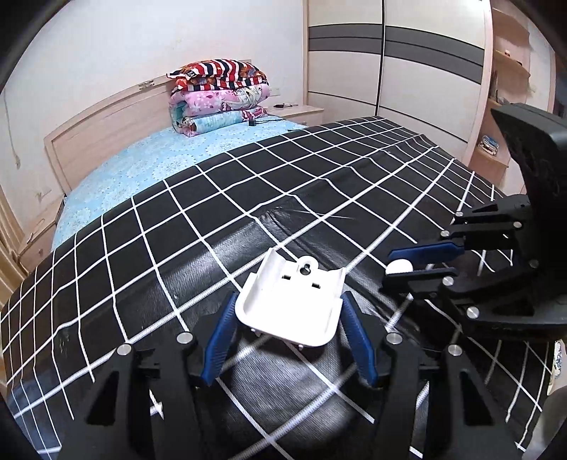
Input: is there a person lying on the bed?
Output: no, nobody is lying on the bed.
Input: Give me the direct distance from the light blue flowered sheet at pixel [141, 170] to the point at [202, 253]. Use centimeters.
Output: Around 105.9cm, point to point.
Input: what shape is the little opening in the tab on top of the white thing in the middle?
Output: it's a round hole.
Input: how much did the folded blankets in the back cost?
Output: i can't tell what they cost from a photo.
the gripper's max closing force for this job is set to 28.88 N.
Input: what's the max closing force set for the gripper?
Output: it's set to 28.88 N.
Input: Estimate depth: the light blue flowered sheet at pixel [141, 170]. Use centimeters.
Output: Roughly 88.0cm from the viewpoint.
